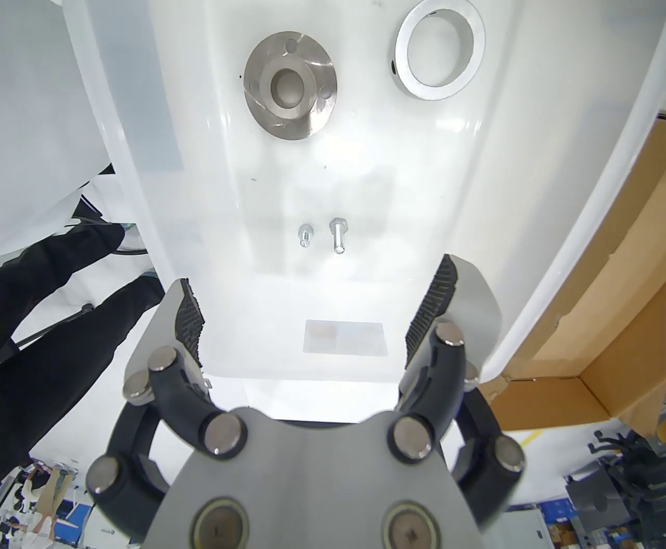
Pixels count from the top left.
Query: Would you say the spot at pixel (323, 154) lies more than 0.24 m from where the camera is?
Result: no
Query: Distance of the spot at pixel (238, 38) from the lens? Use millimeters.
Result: 139 mm
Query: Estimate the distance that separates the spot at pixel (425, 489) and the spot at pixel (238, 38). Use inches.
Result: 8.3 in
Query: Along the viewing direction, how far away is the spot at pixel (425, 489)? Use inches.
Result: 1.9 in
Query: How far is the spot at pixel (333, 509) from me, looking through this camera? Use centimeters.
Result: 4.6 cm
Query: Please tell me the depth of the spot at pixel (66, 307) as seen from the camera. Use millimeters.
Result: 1218 mm
